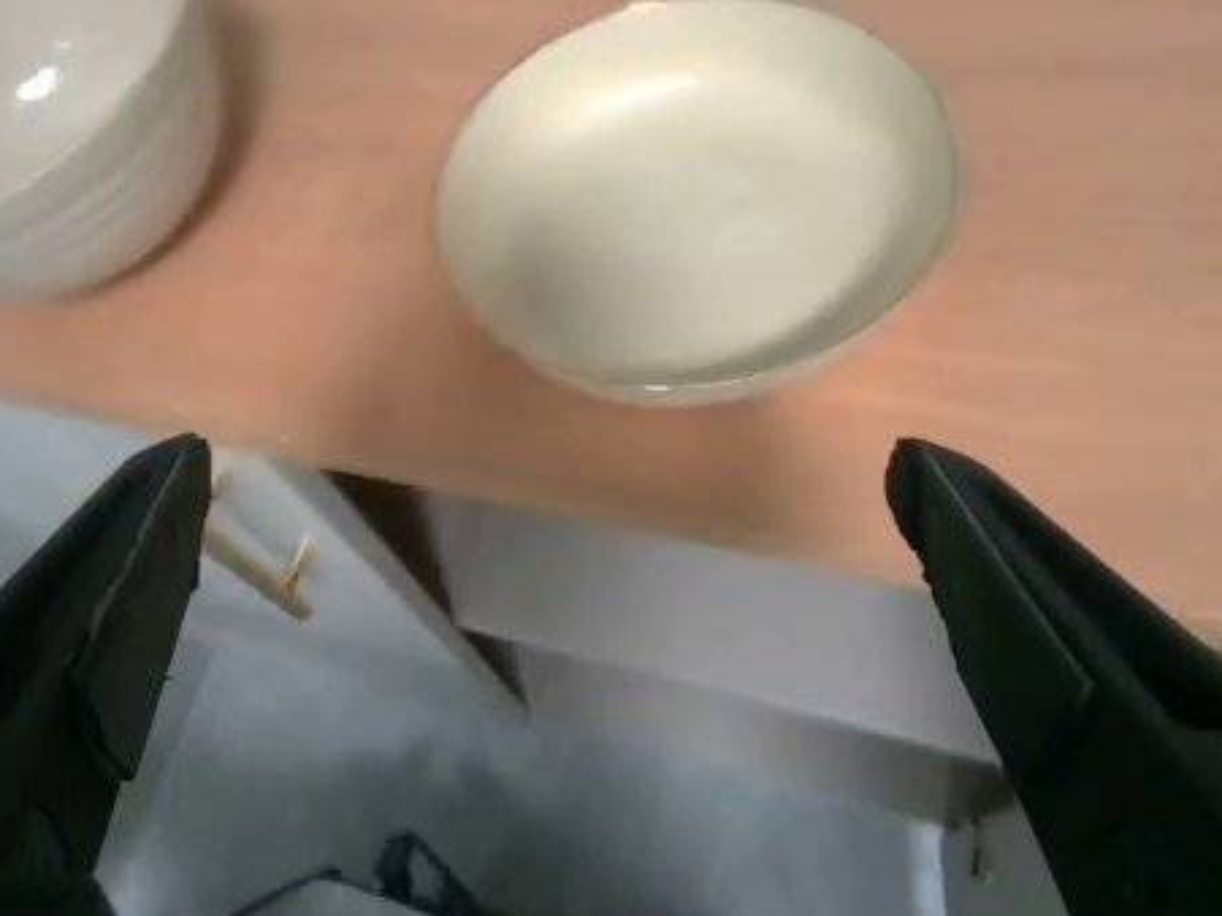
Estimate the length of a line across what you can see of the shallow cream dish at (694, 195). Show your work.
Physical size ≈ 15.7 cm
Endpoints: (471, 308), (924, 81)
Size in pixels = √((924 − 471)² + (308 − 81)²) = 507 px
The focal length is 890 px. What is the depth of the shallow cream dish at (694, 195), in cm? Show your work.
Depth = focal length × physical size ÷ size in pixels = 890 × 15.7 ÷ 507 = 27.6 cm
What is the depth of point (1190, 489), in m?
0.23
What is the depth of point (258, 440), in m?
0.30
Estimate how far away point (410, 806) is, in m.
0.97
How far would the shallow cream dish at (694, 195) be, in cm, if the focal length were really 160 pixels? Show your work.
Depth = focal length × physical size ÷ size in pixels = 160 × 15.7 ÷ 507 = 5.0 cm
